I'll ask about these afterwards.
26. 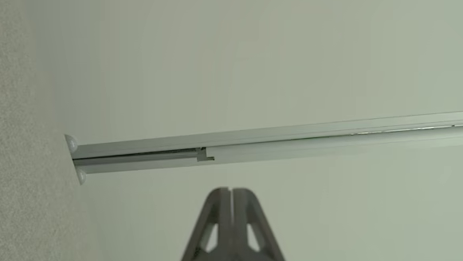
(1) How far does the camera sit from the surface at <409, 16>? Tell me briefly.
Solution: Roughly 27.4 inches.
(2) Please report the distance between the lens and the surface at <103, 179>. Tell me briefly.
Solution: Looks like 31.4 inches.
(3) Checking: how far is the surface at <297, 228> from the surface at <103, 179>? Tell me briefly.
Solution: About 17.0 inches.
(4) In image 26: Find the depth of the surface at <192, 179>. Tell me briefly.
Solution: 31.7 inches, roughly.
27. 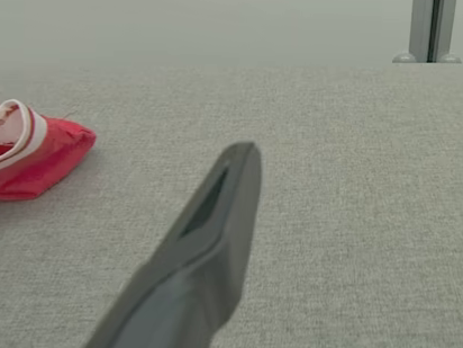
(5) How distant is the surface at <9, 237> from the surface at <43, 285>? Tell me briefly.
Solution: Roughly 1.7 inches.
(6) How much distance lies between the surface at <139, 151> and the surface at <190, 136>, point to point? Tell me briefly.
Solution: approx 1.3 inches
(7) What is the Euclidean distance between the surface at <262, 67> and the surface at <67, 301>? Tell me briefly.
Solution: Just about 10.7 inches.
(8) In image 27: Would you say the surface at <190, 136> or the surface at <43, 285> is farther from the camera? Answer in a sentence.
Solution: The surface at <190, 136> is the farther one.
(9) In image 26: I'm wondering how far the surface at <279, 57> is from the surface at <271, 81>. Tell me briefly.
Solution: Roughly 1.8 inches.
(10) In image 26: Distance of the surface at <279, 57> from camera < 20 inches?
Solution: no
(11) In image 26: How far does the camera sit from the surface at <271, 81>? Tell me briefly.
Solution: Looks like 28.9 inches.
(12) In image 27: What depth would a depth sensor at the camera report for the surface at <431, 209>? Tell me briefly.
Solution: Somewhere near 11.1 inches.
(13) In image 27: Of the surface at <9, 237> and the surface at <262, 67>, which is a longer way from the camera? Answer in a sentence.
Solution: The surface at <262, 67> is the more distant one.
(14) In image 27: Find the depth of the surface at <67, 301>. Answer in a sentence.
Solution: It's about 10.7 inches away.
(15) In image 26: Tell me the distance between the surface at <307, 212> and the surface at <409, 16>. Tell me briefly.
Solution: About 17.1 inches.
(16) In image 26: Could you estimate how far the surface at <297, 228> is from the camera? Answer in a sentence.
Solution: It's about 33.9 inches away.
